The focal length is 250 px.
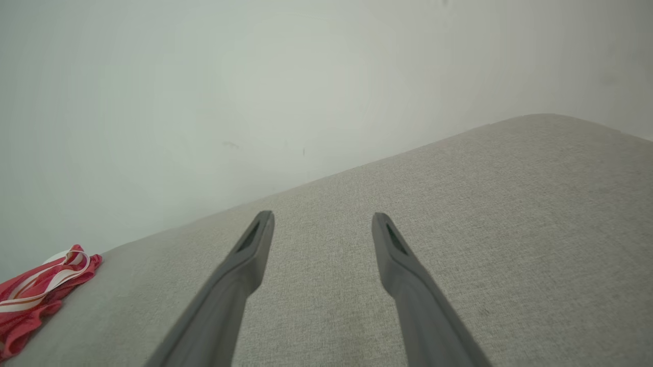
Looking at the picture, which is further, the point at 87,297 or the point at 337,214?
the point at 87,297

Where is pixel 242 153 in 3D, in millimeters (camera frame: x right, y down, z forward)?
(-206, -72, 635)

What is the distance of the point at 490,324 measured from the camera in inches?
6.39

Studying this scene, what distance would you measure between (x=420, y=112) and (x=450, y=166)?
292mm

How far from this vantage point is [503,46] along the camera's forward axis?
51.0 cm

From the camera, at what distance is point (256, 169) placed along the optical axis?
2.151ft

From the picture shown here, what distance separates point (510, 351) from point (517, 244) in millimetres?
88

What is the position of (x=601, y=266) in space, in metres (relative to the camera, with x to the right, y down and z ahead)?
(0.193, 0.059, 0.166)

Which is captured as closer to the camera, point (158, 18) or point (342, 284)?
point (342, 284)

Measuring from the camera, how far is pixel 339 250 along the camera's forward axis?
0.857 feet

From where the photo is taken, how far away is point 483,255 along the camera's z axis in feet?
0.668

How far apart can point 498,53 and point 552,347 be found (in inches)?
22.58

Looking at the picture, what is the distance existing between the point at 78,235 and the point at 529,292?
3.695 feet

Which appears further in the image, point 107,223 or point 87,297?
point 107,223

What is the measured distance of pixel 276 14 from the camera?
1.607 ft

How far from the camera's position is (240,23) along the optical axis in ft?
1.634

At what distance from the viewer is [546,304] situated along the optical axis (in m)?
0.160

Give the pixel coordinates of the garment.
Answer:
(36, 290)
